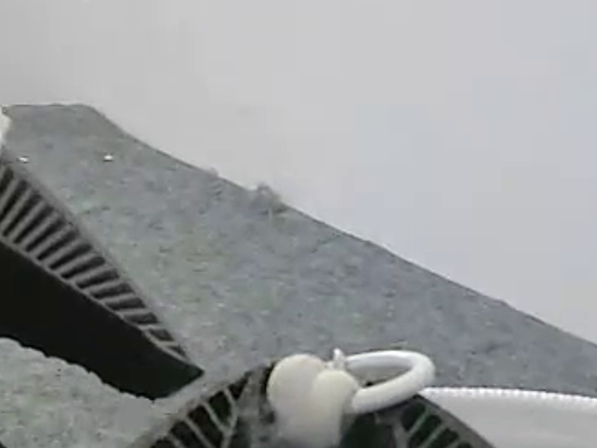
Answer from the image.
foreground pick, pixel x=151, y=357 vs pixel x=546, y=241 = pixel x=151, y=357
